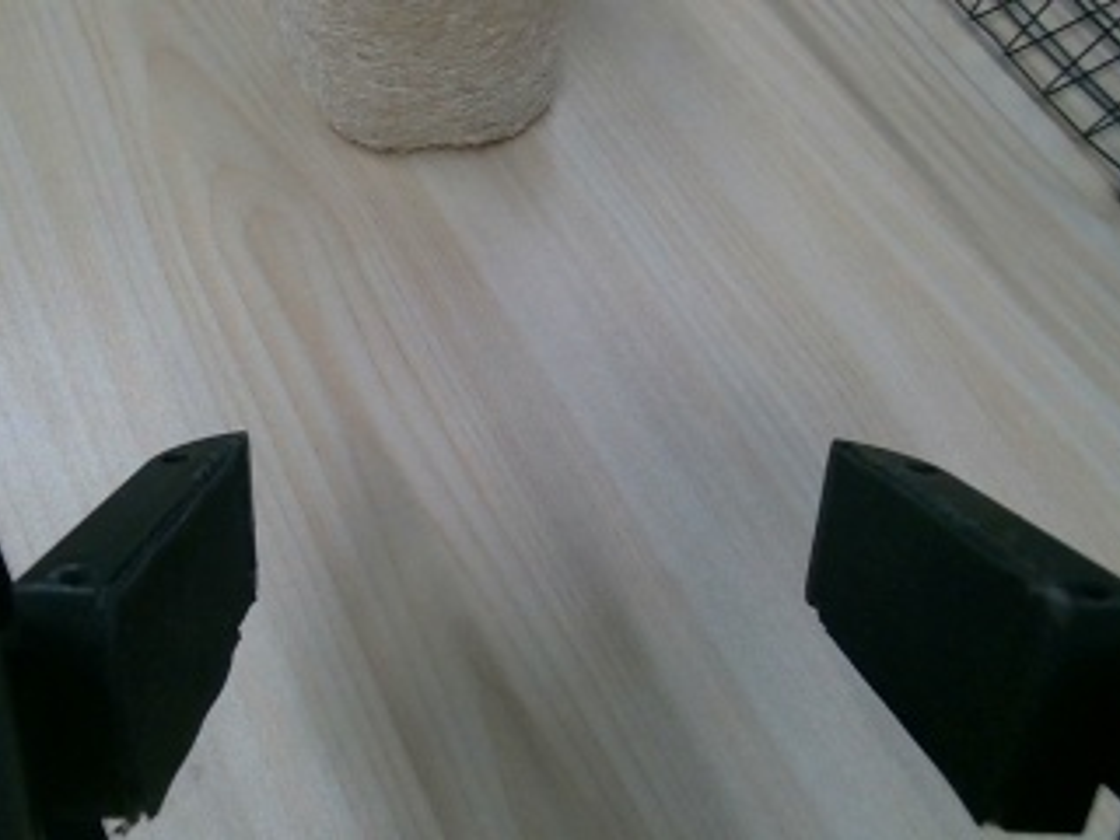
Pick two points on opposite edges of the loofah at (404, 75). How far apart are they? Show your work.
True span ≈ 5.6 cm
Opposite edges: (299, 75), (558, 75)
Span in pixels = 558 − 299 = 259 px
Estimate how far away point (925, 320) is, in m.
0.16
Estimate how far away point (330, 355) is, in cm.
15.4
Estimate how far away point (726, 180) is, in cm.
16.8
